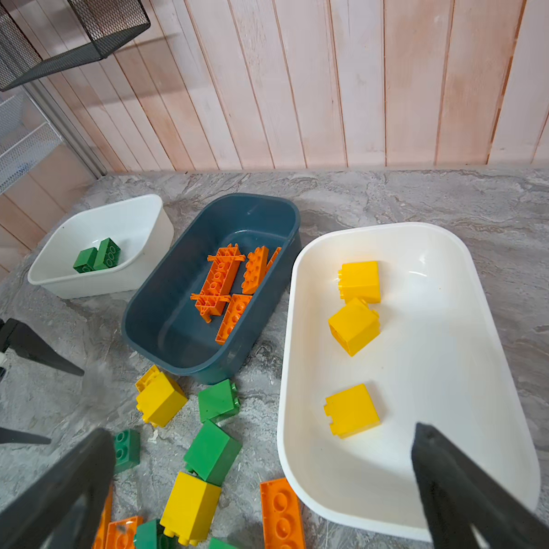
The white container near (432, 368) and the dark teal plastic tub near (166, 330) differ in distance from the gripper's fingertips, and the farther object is the dark teal plastic tub.
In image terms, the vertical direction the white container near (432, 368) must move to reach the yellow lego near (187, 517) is down.
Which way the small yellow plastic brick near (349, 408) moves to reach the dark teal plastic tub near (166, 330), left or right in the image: left.
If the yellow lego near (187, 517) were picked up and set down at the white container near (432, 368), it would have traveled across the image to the right.
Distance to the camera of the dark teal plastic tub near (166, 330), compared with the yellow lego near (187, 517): farther.
